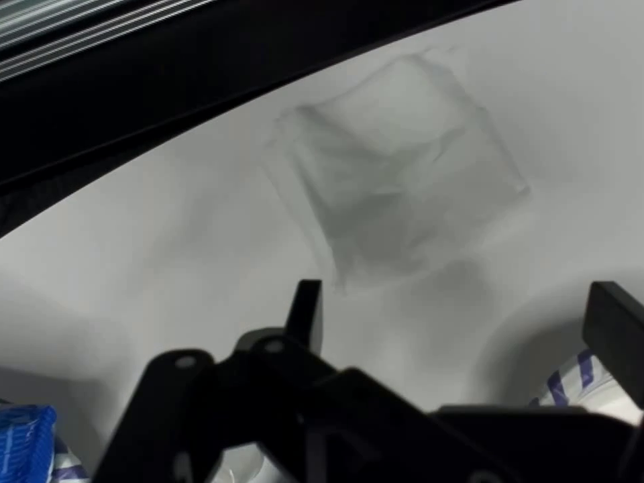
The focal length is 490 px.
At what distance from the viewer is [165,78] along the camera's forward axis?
0.27 m

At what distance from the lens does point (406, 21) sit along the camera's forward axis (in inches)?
10.02

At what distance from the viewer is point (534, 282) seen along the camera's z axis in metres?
0.24

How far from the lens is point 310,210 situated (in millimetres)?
260

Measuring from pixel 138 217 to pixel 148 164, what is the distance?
0.095ft

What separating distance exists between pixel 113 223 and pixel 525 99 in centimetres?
22.8

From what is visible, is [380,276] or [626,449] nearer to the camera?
[626,449]

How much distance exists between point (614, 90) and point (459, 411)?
0.22 m

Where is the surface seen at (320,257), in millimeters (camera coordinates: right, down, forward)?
(-1, 8, 258)

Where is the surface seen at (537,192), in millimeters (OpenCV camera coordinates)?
(109, -25, 242)

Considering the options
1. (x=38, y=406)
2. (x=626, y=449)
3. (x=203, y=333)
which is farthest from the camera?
(x=203, y=333)

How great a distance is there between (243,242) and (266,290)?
0.03 meters

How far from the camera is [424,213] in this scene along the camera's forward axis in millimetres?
250

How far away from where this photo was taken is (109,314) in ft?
0.90

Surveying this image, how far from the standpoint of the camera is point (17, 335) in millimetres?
284

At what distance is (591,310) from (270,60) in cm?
19.9

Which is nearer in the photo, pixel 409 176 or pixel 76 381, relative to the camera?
pixel 409 176

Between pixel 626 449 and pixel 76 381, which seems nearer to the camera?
pixel 626 449

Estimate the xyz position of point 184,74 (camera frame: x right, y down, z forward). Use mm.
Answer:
(-73, -90, 271)

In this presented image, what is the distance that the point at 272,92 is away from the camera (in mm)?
265

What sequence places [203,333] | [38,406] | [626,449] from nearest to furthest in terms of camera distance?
[626,449] < [38,406] < [203,333]

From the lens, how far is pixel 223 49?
269 millimetres

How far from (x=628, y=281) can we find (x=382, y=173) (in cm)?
13.3
